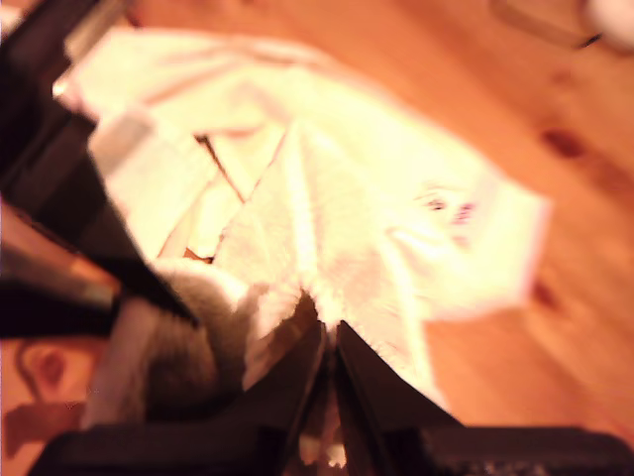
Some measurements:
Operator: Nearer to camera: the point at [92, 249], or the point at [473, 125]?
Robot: The point at [92, 249].
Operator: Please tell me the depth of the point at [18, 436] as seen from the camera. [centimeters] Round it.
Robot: ~22 centimetres.
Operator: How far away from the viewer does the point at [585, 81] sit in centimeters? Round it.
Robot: ~41 centimetres.
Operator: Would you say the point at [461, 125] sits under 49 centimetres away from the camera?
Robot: Yes.
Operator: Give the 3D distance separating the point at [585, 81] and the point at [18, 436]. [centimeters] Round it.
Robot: ~49 centimetres.
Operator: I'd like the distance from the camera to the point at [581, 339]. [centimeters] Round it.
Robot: ~31 centimetres.
